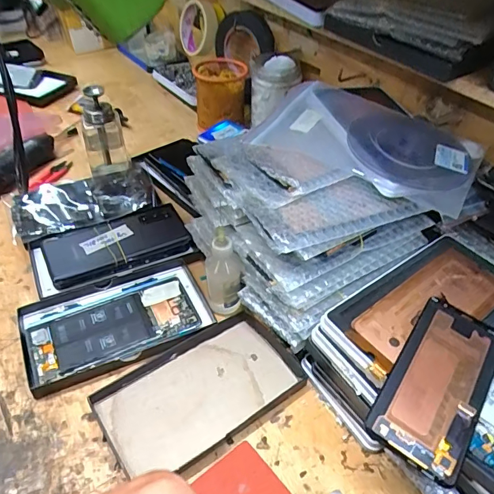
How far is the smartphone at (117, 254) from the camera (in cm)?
53.3
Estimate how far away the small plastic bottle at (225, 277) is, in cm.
45.2
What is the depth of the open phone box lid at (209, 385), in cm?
40.9
